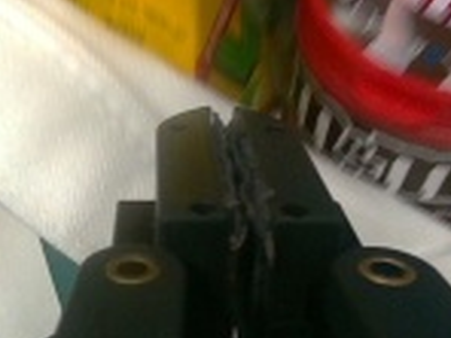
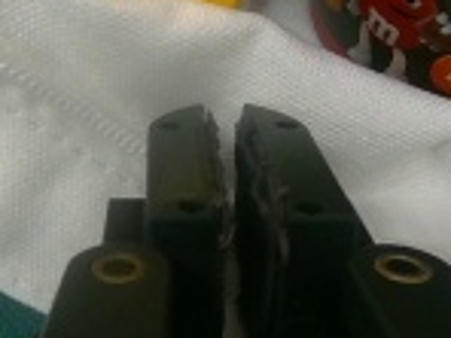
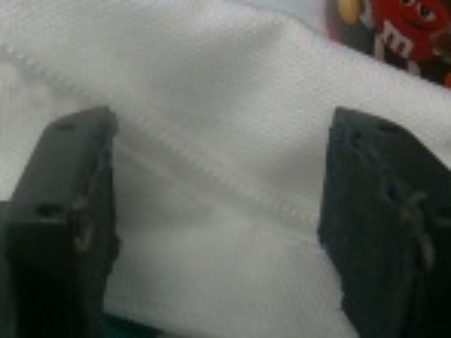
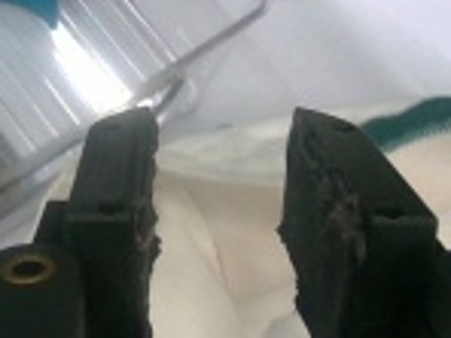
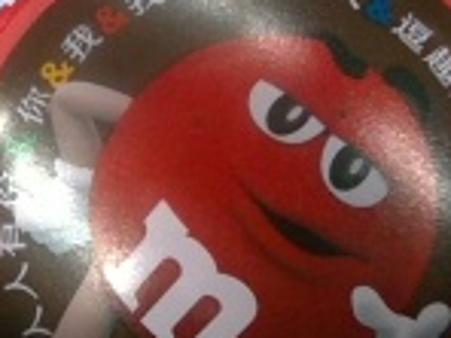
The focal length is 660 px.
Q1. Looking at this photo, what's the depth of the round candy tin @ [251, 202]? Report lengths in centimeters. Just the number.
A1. 7.9

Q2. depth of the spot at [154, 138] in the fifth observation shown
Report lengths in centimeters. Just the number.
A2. 7.8

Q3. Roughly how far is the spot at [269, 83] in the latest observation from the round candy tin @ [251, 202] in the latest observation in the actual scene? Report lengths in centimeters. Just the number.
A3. 1.4

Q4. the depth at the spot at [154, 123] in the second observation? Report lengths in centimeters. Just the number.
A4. 9.7

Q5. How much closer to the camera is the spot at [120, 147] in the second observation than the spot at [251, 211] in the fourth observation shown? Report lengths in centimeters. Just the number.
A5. 9.1

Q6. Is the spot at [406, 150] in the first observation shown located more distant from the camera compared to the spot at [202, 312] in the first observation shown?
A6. Yes

